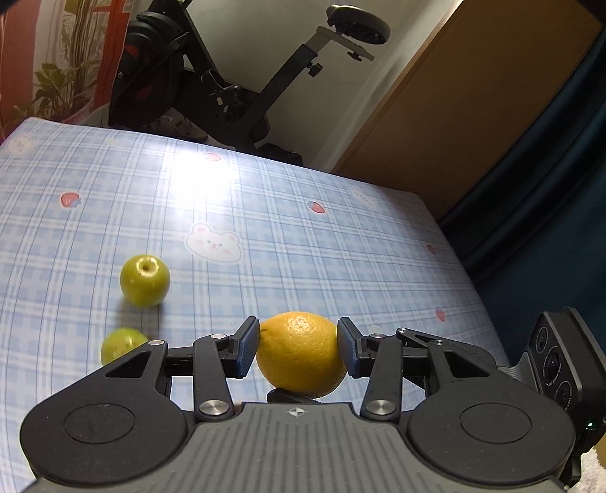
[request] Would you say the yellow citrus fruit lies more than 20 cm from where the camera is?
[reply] No
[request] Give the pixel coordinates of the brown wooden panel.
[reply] (473, 106)
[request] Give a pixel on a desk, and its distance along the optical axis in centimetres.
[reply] (341, 235), 42.3 cm
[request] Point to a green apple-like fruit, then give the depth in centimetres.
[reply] (145, 280), 20.6 cm
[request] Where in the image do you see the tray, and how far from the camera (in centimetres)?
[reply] No tray visible
